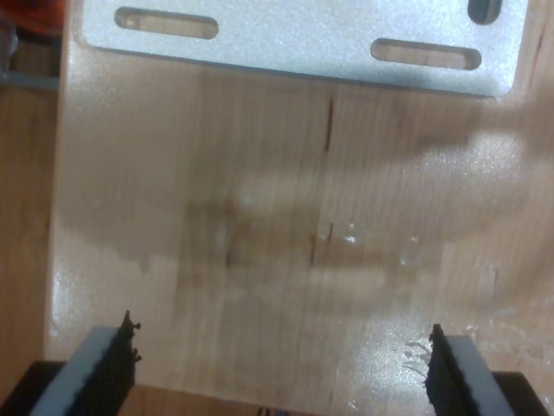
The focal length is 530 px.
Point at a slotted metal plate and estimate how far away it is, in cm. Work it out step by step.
Location: (303, 44)
Endpoints: (105, 48), (519, 48)
Apparent size = 519 - 105 = 414 px
True size ≈ 12.6 cm
Distance from the camera = focal length * true size / apparent size = 530 * 12.6 / 414 = 16.1 cm
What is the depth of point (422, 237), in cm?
17.0
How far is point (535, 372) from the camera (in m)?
0.174
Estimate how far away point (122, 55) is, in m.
0.168
